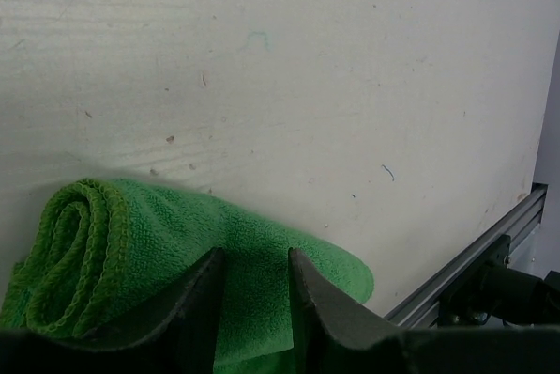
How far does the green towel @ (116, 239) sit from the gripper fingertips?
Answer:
approx. 2.2 in
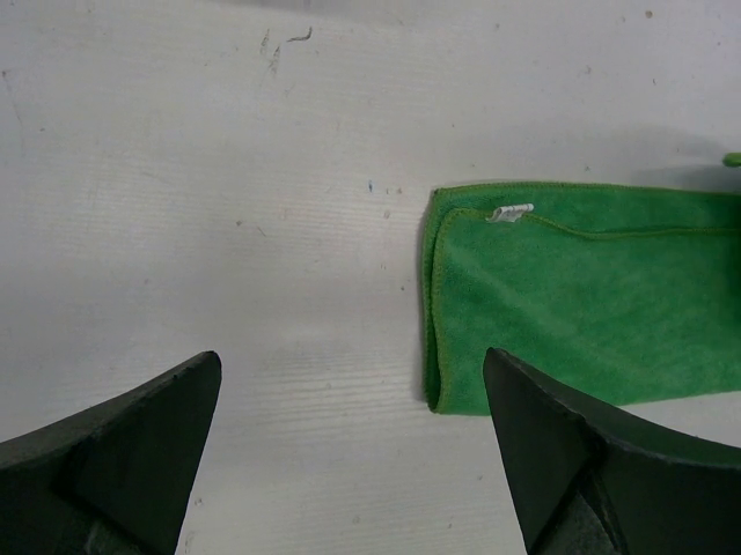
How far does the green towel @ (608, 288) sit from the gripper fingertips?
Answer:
approx. 9.5 in
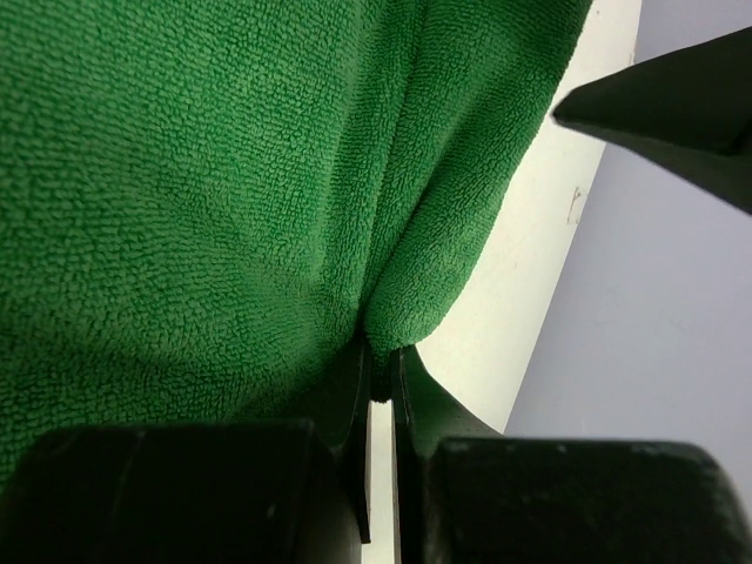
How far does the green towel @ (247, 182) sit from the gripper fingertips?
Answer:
approx. 2.8 in
